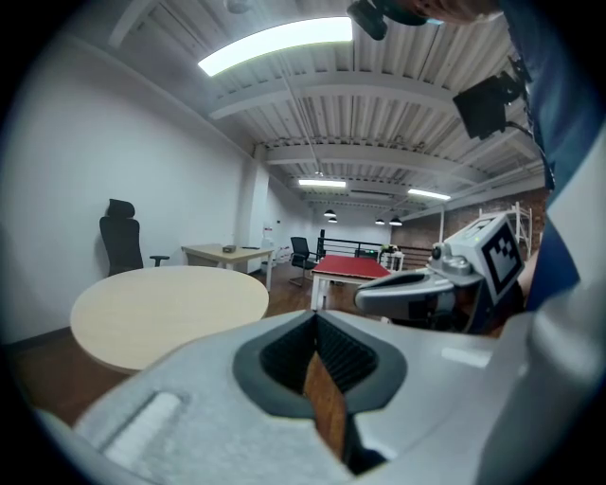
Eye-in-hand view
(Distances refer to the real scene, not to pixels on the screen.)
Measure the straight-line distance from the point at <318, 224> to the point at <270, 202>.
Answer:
around 2.25 m
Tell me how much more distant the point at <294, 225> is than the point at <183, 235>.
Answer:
around 3.70 m
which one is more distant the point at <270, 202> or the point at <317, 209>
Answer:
the point at <317, 209>
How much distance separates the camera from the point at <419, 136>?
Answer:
around 1.63 m
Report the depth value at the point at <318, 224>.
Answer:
around 5.27 m
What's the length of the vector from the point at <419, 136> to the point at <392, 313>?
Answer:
around 2.90 m
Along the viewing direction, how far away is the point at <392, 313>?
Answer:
around 0.13 m
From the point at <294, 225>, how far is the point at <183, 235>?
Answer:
around 3.90 m
